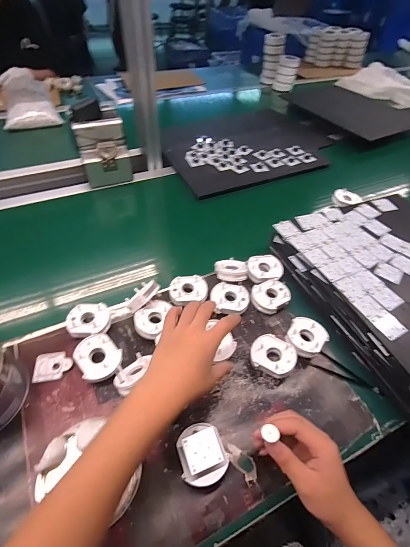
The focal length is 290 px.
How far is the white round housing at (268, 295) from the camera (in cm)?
57.1
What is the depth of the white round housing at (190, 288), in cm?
56.3
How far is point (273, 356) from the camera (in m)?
0.470
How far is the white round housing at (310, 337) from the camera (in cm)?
51.7
